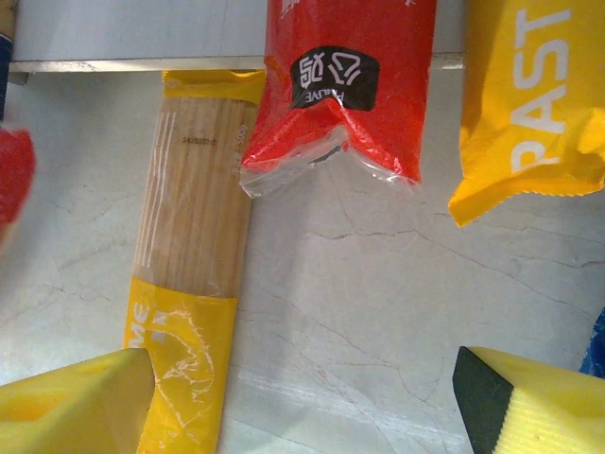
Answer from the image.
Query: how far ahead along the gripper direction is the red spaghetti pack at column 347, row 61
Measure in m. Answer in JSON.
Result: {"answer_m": 0.078}
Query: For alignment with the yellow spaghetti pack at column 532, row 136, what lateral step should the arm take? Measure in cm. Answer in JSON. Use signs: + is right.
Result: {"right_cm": 7.5}
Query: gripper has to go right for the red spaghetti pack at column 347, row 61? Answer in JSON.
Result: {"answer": true}
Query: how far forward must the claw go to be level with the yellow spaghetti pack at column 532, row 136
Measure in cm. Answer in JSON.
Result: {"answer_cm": 5.4}
